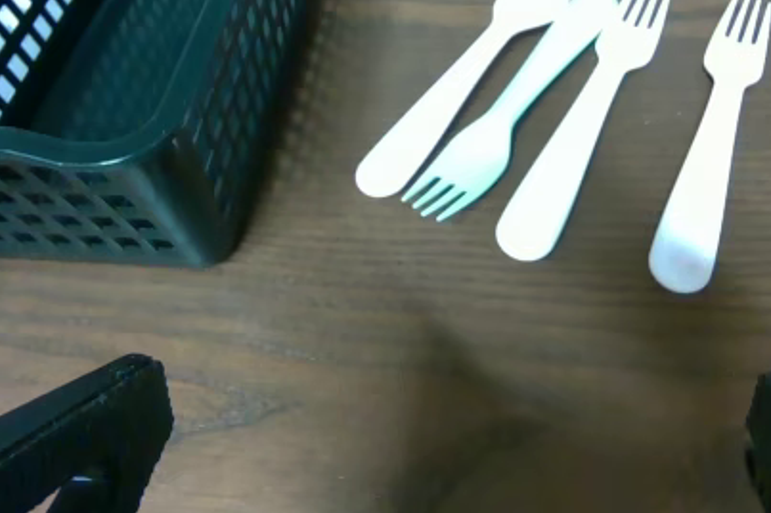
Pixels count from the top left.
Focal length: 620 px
(1) To center the gripper on the green basket @ (77, 54), go left or right?
Solution: left
(2) How far does the green basket @ (77, 54) lie from the point of view of this shot, in metres? Round it.
Solution: 0.29m
